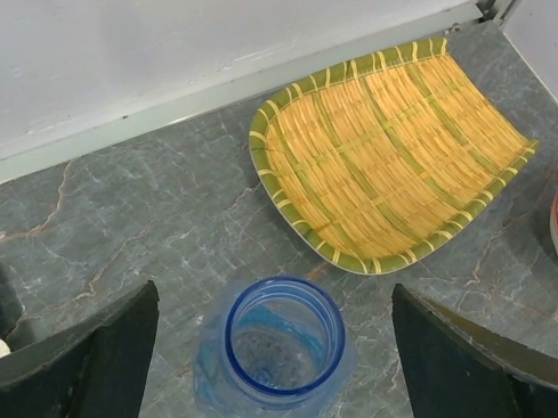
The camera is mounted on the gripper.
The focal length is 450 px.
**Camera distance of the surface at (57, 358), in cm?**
Approximately 8.6 cm.

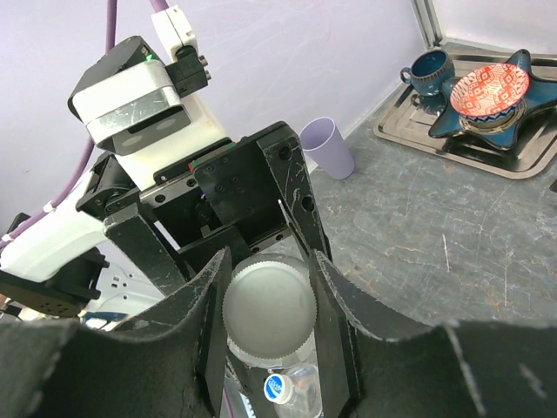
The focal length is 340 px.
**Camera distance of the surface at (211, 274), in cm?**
Approximately 11.1 cm.

